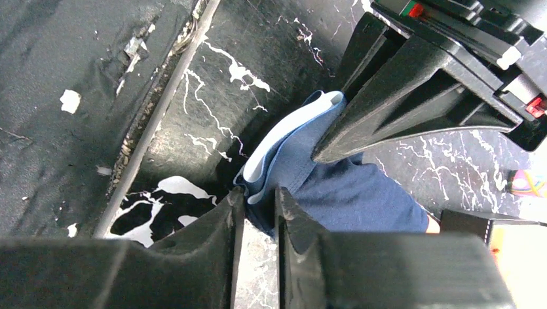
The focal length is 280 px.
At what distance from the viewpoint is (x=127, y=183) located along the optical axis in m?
0.120

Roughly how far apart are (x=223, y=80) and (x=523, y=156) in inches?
24.25

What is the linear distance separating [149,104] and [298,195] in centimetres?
9.1

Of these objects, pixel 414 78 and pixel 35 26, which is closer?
pixel 35 26

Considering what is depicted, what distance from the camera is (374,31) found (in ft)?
0.478

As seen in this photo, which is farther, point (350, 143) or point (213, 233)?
point (350, 143)

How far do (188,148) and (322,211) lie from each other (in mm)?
88

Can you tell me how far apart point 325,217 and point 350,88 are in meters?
0.077

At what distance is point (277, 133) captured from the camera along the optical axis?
0.468 feet

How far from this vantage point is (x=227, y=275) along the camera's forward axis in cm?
8.4

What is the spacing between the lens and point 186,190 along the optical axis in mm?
136

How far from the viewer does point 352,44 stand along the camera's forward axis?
0.157 meters

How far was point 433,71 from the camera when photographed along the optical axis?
0.118 metres

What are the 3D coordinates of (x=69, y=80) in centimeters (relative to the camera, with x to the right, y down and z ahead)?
(-7.6, -2.8, 10.5)

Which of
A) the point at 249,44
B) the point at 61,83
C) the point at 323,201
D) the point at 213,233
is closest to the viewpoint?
the point at 213,233

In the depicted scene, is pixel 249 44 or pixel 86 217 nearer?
pixel 86 217

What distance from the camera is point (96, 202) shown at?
115 millimetres

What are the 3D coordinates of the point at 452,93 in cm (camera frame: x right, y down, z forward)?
(9.3, -3.2, 14.7)

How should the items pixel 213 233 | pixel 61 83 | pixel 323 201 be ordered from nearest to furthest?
pixel 213 233, pixel 61 83, pixel 323 201

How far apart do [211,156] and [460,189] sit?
0.338m

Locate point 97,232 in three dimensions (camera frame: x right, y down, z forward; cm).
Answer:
(-7.2, 3.2, 11.5)

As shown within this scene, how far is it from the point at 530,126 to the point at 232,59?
200 millimetres

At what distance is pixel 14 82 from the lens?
3.78 inches
